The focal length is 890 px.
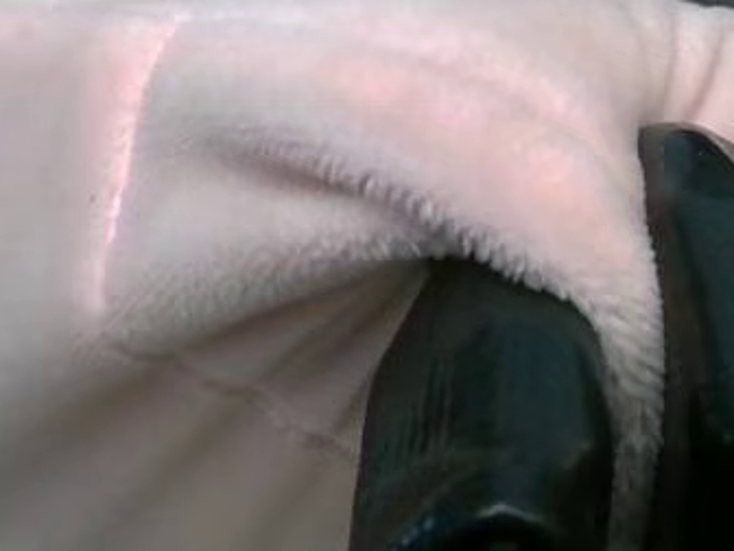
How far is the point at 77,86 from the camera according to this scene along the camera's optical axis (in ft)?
0.296

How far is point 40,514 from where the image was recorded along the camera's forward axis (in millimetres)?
101

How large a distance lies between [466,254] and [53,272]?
0.042m

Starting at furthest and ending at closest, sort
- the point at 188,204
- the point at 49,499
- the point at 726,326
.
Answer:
the point at 49,499 > the point at 188,204 > the point at 726,326

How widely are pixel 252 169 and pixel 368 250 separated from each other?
13mm

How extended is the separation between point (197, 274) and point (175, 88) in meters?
0.018

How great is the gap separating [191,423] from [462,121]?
0.141 ft

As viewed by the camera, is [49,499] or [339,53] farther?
[49,499]

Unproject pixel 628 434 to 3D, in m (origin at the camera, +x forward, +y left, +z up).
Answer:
(0.061, -0.018, -0.011)

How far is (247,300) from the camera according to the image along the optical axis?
7.5 centimetres

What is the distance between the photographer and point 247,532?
0.335 ft

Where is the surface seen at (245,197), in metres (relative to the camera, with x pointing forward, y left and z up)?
(0.074, 0.010, 0.007)

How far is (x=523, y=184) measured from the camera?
0.064 meters

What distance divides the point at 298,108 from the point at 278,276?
0.014 metres

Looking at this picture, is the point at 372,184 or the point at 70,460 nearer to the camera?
the point at 372,184

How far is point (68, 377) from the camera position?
86 mm

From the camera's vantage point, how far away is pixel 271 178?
0.240ft

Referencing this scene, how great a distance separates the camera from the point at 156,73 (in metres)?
0.084

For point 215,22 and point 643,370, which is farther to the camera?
point 215,22

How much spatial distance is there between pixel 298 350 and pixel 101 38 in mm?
38

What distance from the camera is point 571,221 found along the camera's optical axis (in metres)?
0.062

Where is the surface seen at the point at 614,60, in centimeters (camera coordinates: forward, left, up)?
(10.1, -2.9, 2.6)

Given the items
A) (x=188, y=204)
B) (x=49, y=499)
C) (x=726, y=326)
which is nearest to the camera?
(x=726, y=326)
